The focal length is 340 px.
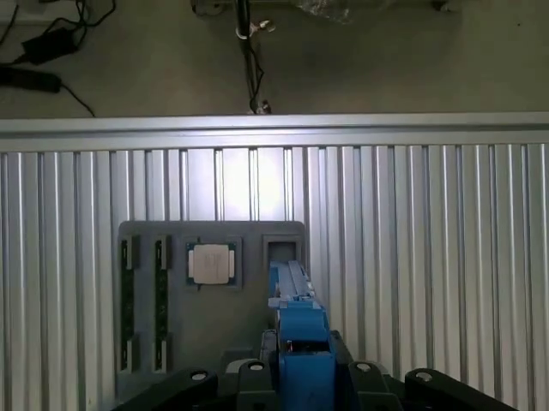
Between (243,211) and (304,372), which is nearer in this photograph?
(304,372)

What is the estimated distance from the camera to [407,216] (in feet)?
1.279

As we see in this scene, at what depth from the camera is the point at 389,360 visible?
385mm

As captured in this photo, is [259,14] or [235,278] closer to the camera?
[235,278]

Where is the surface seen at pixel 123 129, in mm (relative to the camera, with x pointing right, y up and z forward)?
(-170, 91, 380)

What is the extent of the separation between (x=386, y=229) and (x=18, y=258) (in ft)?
1.369

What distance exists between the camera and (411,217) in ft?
1.282

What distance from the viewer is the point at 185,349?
0.368m

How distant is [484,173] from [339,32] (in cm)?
104.4

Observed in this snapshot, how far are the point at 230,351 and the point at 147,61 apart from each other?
116.4 centimetres

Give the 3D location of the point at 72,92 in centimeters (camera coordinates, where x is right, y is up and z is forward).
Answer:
(-72.3, 42.2, 119.9)

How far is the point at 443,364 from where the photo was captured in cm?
38.7

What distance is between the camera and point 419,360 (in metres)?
0.386

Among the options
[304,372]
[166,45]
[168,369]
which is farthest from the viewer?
[166,45]

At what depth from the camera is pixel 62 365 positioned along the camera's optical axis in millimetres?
373

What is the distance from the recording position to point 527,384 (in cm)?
39.0

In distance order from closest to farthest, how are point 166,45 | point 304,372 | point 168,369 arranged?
point 304,372
point 168,369
point 166,45

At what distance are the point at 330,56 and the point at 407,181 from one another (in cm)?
99.6

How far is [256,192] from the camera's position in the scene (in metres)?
0.386

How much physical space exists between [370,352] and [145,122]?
36.5 centimetres

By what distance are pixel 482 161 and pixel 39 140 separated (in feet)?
1.671

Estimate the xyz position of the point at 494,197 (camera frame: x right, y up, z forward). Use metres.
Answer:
(0.261, 0.014, 0.396)

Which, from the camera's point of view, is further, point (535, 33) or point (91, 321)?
point (535, 33)
